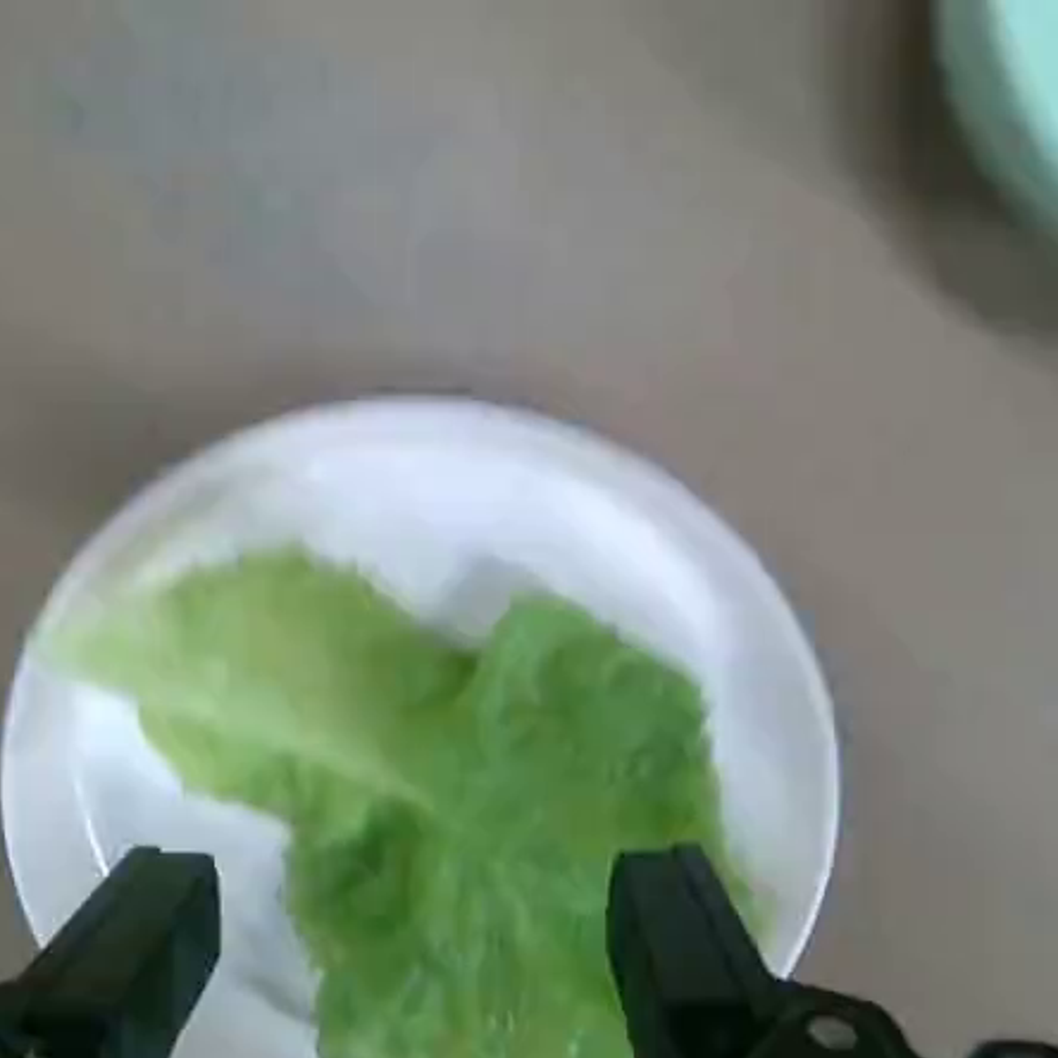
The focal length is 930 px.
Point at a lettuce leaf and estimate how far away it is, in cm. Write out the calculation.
Position in the image: (458, 792)
Opposite edges: (288, 898), (665, 665)
Size in the image = √((665 - 288)² + (898 - 665)²) = 443 px
Physical size ≈ 10.8 cm
Distance = focal length · physical size / size in the image = 930 · 10.8 / 443 = 22.7 cm
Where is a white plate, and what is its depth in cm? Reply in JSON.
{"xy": [468, 501], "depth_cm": 20.3}
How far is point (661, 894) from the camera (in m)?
0.120
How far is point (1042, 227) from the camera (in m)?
0.197
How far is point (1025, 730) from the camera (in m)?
0.225
